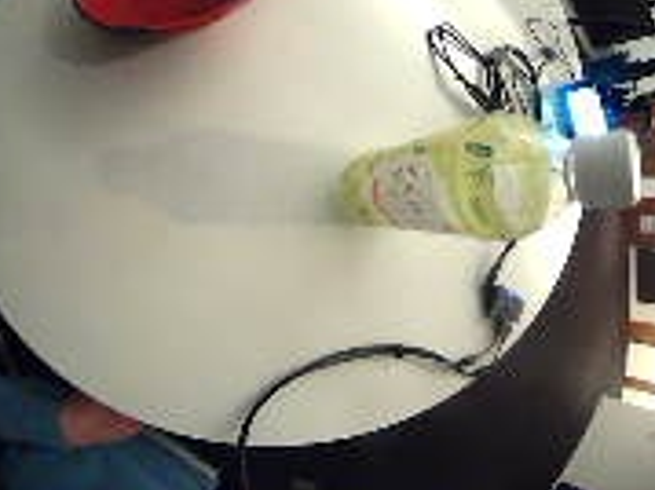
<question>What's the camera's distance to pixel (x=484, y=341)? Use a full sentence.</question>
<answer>Pixel (x=484, y=341) lies at roughly 0.333 metres from the camera.</answer>
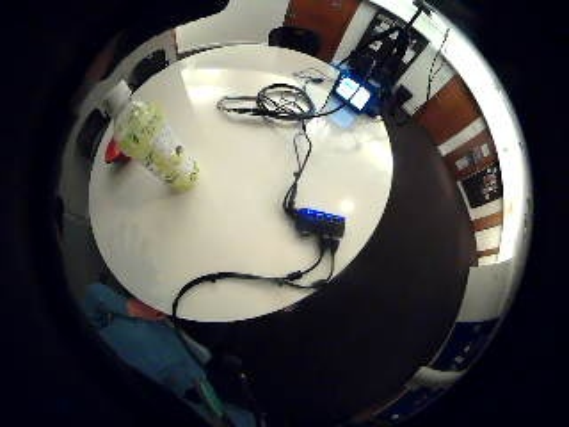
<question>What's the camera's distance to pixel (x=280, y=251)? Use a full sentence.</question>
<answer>Pixel (x=280, y=251) lies at roughly 0.220 metres from the camera.</answer>
